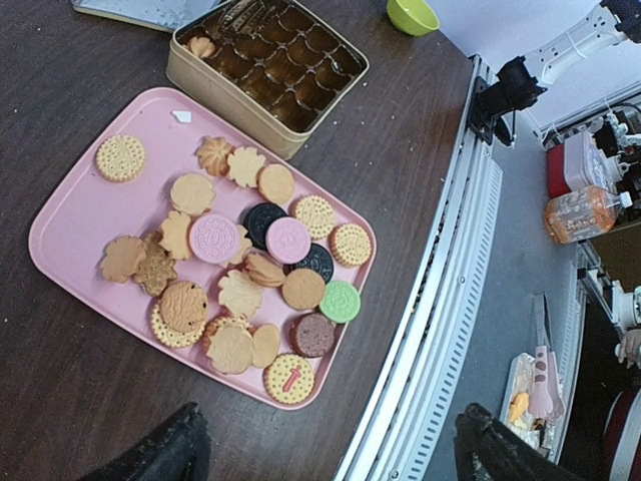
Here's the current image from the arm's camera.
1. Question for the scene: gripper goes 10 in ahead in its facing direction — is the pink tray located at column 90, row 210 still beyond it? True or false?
false
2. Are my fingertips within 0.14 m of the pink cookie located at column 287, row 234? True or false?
false
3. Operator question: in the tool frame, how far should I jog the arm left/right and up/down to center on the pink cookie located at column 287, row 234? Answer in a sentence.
In gripper coordinates, pointing the fingers straight at the pink cookie located at column 287, row 234 calls for a shift of 1.7 in left and 1.2 in down.
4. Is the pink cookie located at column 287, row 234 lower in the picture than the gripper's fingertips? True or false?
False.
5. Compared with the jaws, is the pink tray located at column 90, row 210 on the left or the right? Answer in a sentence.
Relative to my fingers, the pink tray located at column 90, row 210 is on my left.
